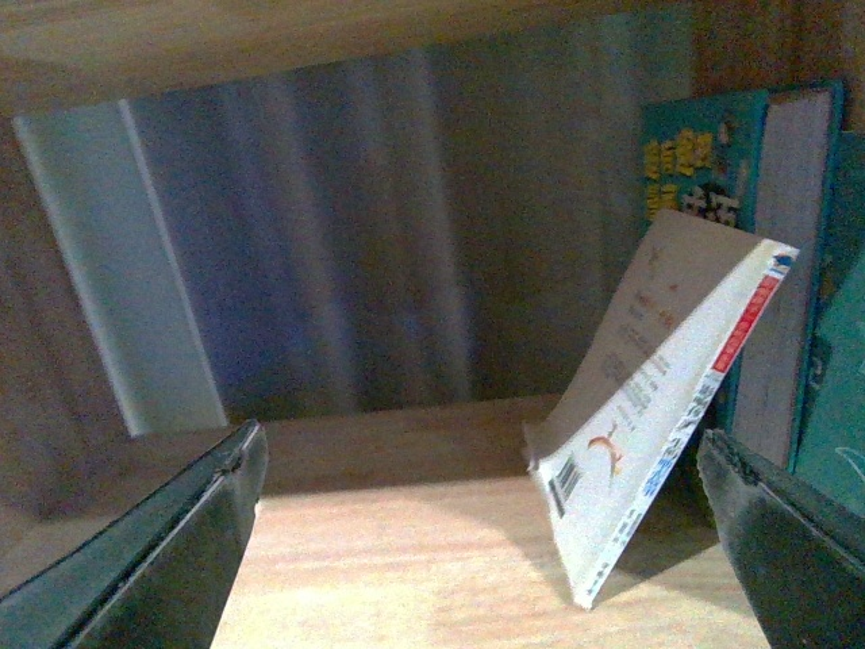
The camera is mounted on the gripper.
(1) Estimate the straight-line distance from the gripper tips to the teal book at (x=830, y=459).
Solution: 26.9 cm
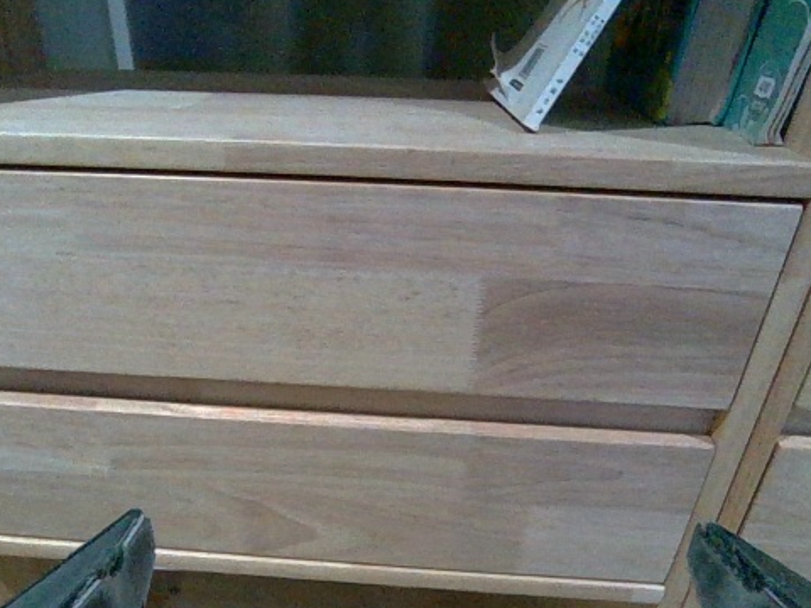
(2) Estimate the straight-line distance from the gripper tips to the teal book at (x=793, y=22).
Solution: 41.3 cm
